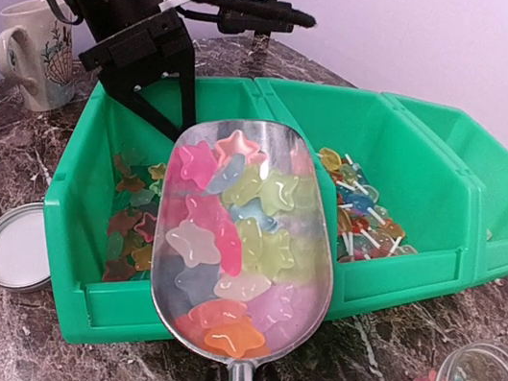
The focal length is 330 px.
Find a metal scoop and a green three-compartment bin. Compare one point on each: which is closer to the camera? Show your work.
Metal scoop: pixel (171, 296), depth ≈ 9.8 cm
Green three-compartment bin: pixel (401, 267), depth ≈ 16.5 cm
Compare the depths: 9.8 < 16.5
Closer to the camera: metal scoop
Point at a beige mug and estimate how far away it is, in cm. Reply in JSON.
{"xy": [36, 41], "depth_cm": 29.5}
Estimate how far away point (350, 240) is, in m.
0.221
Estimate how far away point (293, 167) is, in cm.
12.0
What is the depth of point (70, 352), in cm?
18.3
